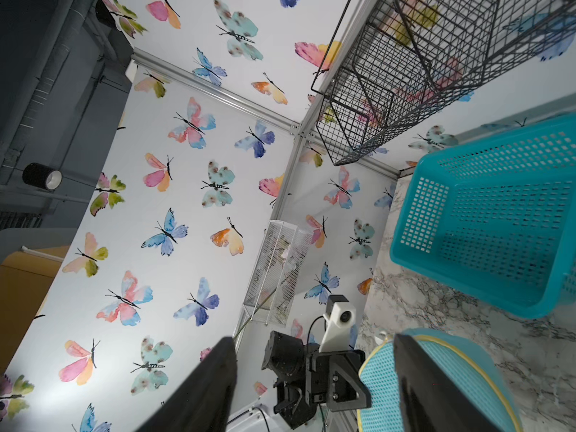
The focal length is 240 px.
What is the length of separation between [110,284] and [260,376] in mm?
542

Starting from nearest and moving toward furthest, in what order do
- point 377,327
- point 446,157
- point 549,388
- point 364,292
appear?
1. point 549,388
2. point 446,157
3. point 377,327
4. point 364,292

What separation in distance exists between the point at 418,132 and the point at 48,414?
1225 mm

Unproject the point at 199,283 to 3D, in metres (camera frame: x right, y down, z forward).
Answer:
(-0.286, 0.205, 0.822)

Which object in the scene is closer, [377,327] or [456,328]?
[456,328]

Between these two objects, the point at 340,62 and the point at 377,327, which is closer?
the point at 340,62

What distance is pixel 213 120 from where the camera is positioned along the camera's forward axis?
0.827 metres

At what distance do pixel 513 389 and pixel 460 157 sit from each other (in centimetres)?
39.2

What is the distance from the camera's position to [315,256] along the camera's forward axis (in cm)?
87.5

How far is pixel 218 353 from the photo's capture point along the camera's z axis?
0.298ft

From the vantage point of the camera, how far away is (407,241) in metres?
0.582

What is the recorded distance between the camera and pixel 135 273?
0.797 m

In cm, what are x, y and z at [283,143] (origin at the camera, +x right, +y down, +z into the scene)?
(-1.2, -24.0, 85.7)

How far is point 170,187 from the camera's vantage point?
819 millimetres

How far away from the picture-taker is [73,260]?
77.2 centimetres

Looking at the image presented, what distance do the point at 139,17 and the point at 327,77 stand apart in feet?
1.658

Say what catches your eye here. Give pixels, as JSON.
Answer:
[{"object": "bag", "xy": [477, 363]}]

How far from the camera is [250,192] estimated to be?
0.850 meters
